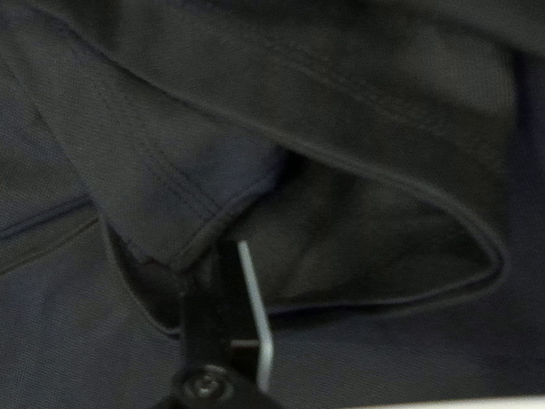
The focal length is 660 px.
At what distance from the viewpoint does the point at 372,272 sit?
0.667ft

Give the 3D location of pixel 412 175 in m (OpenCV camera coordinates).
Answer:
(0.033, -0.007, 0.170)

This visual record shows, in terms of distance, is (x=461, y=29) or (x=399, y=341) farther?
(x=399, y=341)

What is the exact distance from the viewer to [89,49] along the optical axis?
7.07 inches

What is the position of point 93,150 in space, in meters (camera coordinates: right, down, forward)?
(-0.051, -0.016, 0.184)

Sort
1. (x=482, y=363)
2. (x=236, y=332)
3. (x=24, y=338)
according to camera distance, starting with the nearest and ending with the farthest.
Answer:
(x=236, y=332)
(x=24, y=338)
(x=482, y=363)

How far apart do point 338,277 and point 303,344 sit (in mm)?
27

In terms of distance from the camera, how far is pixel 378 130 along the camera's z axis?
17.2 cm

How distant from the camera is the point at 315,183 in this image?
20.2cm

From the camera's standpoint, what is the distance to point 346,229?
0.205 meters

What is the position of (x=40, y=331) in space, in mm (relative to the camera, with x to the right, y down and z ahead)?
(-75, 41, 203)

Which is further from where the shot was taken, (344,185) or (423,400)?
(423,400)

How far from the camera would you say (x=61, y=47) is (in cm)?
18.1

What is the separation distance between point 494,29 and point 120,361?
0.143m

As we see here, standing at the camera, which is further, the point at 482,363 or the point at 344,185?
the point at 482,363

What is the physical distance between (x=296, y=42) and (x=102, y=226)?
0.076 meters

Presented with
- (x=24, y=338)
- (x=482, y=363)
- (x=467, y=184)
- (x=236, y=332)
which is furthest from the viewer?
(x=482, y=363)

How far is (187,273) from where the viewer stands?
19.8cm

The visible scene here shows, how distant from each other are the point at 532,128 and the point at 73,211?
134 millimetres

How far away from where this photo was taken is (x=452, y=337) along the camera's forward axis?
0.222m

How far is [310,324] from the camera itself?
20.8 centimetres

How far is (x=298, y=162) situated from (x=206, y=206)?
3.0cm

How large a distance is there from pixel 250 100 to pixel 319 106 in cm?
1.7
